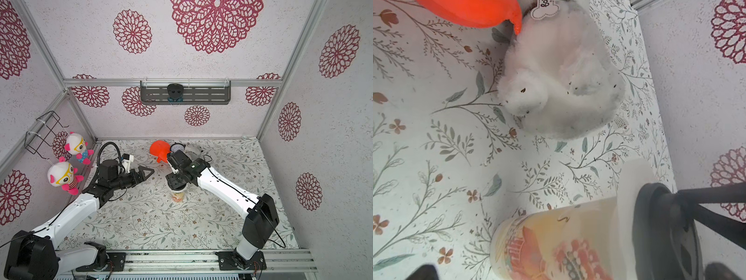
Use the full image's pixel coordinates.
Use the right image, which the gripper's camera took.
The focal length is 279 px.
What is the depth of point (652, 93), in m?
0.726
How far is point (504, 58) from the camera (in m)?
0.326
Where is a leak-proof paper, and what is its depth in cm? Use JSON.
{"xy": [631, 182], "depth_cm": 20.8}
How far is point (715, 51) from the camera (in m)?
0.739
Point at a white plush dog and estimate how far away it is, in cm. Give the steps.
Position in the image: (562, 73)
Opposite edges: (503, 67), (599, 29)
Size in pixels = √((599 − 503)² + (67 − 29)²) = 103 px
Real size ≈ 11.2 cm
Depth = focal length × real size / size in pixels = 279 × 11.2 / 103 = 30.3 cm
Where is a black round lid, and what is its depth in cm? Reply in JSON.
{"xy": [658, 247], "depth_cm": 18.6}
